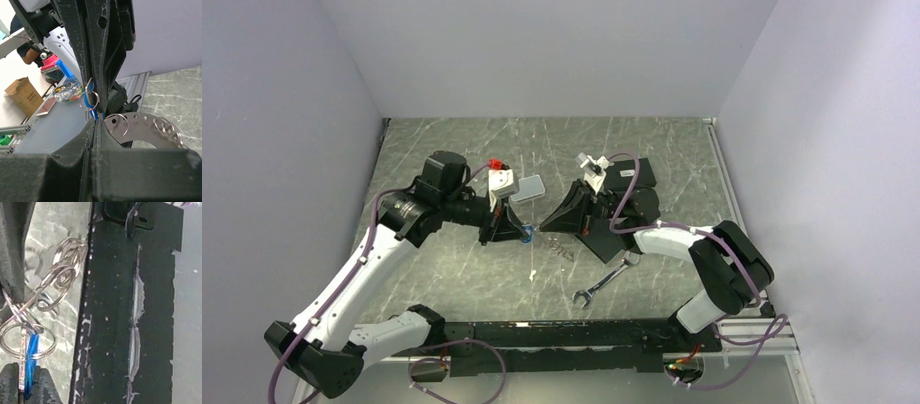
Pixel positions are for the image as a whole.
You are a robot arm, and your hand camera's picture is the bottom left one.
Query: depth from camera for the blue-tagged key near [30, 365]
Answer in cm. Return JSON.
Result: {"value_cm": 12.9}
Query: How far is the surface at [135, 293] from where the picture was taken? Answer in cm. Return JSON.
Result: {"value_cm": 49.9}
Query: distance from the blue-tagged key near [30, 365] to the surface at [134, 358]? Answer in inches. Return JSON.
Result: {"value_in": 13.8}
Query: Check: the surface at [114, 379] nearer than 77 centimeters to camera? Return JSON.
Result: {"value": true}
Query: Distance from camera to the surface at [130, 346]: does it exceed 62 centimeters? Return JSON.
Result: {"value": false}
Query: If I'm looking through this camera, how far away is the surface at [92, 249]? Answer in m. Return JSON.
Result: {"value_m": 0.500}
